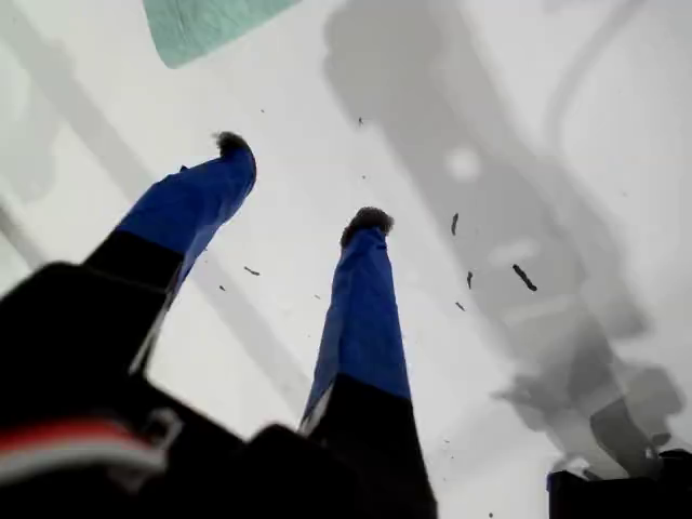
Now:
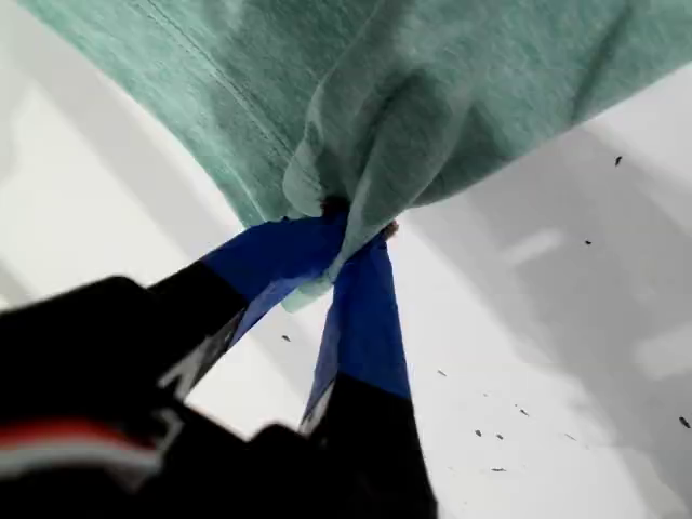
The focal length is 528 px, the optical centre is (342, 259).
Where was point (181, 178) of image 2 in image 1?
[150, 158]
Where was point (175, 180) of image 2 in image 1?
[147, 160]
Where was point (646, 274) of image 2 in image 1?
[420, 179]
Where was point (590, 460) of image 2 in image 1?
[443, 358]
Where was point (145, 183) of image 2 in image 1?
[129, 166]
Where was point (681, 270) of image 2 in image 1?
[437, 172]
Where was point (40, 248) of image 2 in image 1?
[62, 235]
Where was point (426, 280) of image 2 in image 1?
[304, 211]
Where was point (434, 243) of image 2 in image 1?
[302, 180]
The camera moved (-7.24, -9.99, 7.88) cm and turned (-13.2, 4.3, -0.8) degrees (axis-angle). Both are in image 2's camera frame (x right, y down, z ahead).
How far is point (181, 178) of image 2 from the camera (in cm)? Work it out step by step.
In image 1: (150, 158)
Lens distortion: small
Without the rotation = (150, 158) rotated by (13.2, -4.3, 0.8) degrees = (89, 14)
Shift in y = 14 − 178 = -164 px
Pixels from centre = 14 − 259 = -245 px
Depth = (focal length × move down − pixels from centre × move ahead) ÷ shift = (528 × (-9.99) − (-245) × 7.88) ÷ (-164) = (-5274.72 − (-1930.6)) ÷ (-164) = -3344.12 ÷ (-164) = 20.4 cm
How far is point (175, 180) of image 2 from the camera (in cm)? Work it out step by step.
In image 1: (147, 160)
Lens distortion: small
Without the rotation = (147, 160) rotated by (13.2, -4.3, 0.8) degrees = (86, 17)
Shift in y = 17 − 180 = -163 px
Pixels from centre = 17 − 259 = -242 px
Depth = (focal length × move down − pixels from centre × move ahead) ÷ shift = (528 × (-9.99) − (-242) × 7.88) ÷ (-163) = (-5274.72 − (-1906.96)) ÷ (-163) = -3367.76 ÷ (-163) = 20.7 cm
